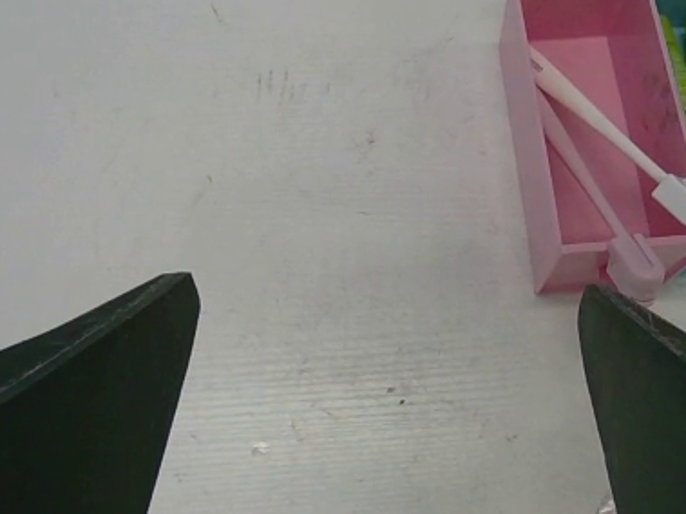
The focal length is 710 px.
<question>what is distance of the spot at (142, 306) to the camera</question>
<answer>127 millimetres</answer>
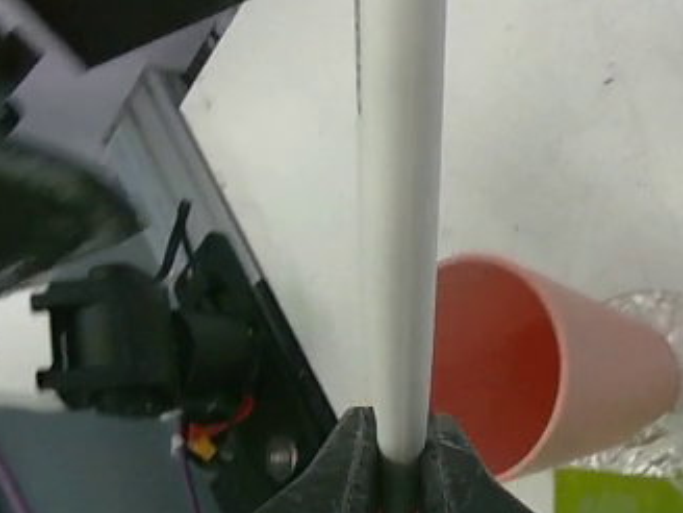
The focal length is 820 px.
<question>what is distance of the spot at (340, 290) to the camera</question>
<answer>546 millimetres</answer>
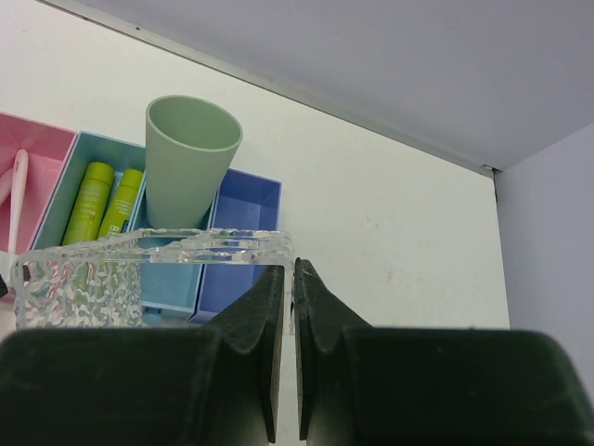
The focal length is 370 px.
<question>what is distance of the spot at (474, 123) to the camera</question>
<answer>635 millimetres</answer>
